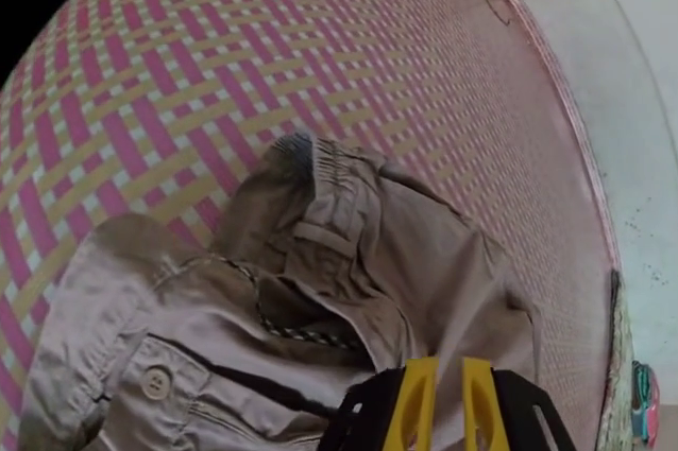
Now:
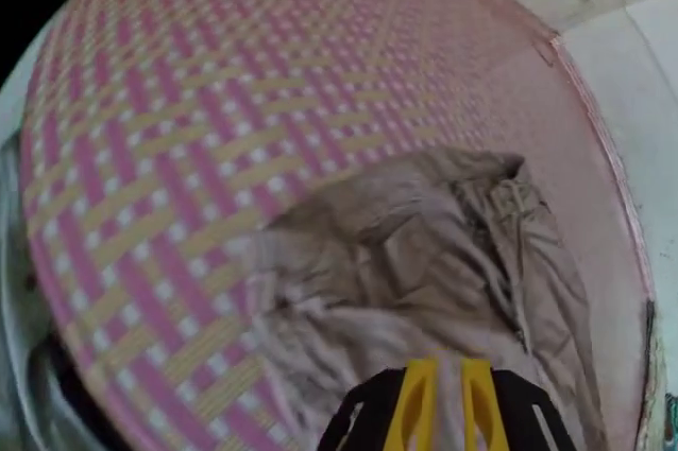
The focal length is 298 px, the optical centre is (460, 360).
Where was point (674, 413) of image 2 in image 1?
[641, 381]
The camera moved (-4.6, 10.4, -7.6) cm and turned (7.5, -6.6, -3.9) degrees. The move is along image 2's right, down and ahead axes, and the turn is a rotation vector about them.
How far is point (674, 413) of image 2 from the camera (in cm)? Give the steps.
In image 1: (641, 381)
Lens distortion: too large to triangulate
Estimated depth ≈ 168.5 cm
